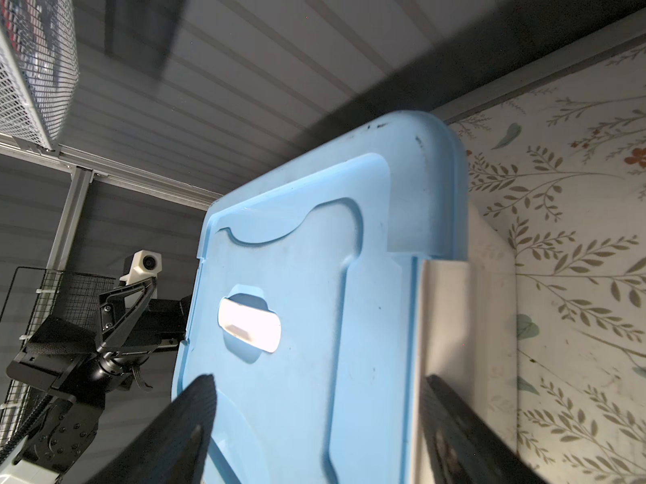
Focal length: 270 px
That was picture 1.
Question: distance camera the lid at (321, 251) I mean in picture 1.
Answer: 0.158 m

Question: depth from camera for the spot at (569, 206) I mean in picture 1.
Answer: 0.216 m

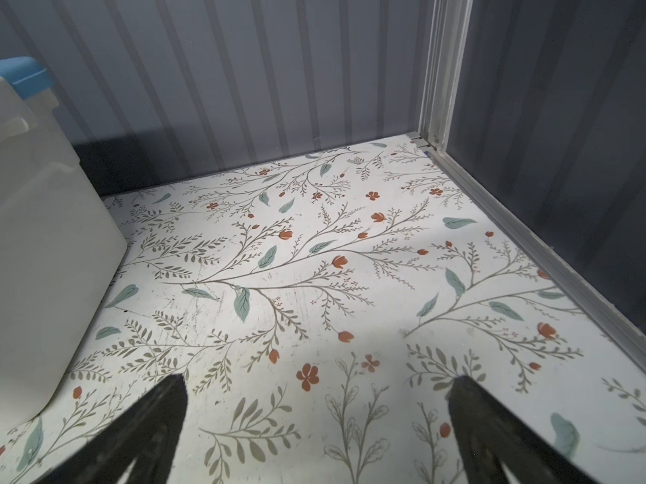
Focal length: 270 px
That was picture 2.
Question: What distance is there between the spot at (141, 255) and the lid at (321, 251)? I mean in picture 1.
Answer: 0.356 m

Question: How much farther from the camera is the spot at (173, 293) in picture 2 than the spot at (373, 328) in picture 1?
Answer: 0.146 m

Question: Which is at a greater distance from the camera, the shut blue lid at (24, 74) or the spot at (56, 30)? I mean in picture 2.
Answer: the spot at (56, 30)

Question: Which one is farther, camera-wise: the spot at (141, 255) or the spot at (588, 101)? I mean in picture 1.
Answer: the spot at (141, 255)

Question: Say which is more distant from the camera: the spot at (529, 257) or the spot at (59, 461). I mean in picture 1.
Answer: the spot at (59, 461)

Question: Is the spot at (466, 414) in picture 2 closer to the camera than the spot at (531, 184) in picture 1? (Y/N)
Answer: Y

